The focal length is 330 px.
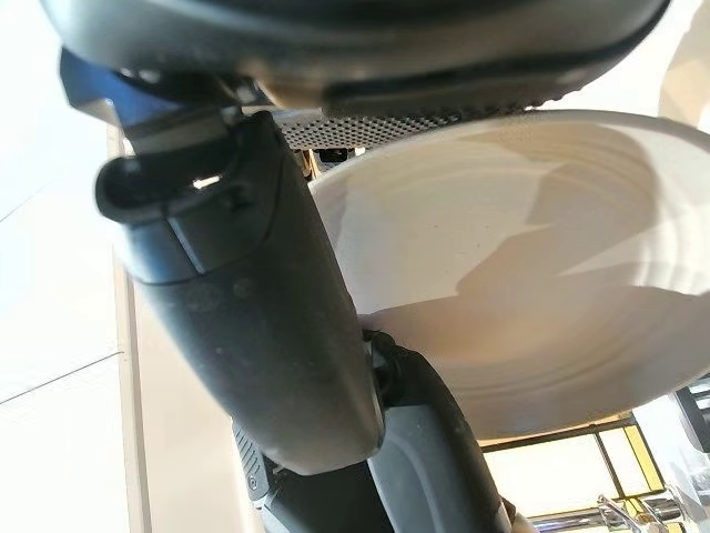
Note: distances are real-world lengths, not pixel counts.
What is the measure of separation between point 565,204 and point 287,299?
111 mm

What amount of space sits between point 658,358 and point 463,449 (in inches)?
4.43

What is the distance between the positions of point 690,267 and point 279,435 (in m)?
0.16

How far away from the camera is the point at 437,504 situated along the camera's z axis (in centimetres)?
10.5

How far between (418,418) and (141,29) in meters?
0.11

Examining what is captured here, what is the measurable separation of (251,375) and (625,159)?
0.391 feet

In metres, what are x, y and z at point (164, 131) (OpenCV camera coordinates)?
(-0.029, -0.022, 0.051)

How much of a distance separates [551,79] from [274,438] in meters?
0.09

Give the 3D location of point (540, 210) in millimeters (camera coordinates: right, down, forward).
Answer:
(69, -25, 124)

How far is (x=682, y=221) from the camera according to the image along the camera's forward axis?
0.11m

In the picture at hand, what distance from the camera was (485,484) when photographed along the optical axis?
10.7 cm

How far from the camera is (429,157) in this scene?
0.322ft

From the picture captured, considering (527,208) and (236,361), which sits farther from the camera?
(527,208)

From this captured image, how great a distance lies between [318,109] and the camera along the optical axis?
62 millimetres

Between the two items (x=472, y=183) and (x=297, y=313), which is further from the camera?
(x=472, y=183)

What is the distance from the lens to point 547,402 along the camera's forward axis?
0.594ft

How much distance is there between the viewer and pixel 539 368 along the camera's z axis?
0.18 m

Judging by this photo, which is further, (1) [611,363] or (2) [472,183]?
(1) [611,363]

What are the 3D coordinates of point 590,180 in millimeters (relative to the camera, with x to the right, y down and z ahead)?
(78, -32, 111)

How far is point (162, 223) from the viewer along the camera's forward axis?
0.05 meters

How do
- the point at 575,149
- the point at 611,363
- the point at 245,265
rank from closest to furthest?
the point at 245,265 → the point at 575,149 → the point at 611,363

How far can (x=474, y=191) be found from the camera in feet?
0.37

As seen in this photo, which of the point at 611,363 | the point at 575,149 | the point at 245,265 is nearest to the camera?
the point at 245,265
